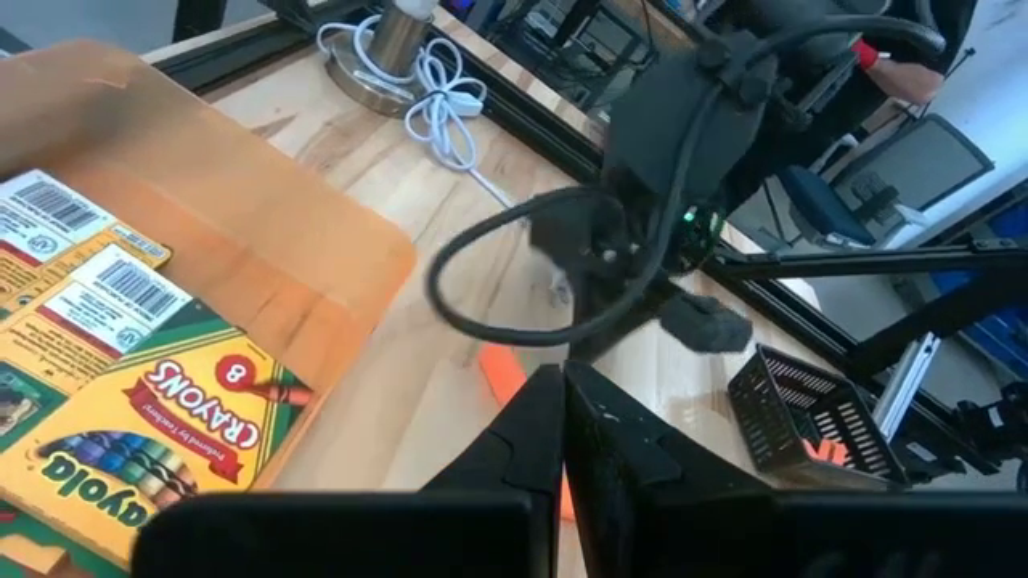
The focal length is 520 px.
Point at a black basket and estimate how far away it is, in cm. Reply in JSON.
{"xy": [823, 408], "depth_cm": 53.3}
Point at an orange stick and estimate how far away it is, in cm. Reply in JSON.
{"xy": [498, 360], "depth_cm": 35.6}
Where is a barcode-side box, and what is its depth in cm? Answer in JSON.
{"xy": [58, 230], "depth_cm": 23.7}
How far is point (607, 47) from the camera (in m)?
3.234
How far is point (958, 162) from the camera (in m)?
2.539
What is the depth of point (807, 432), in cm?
52.2
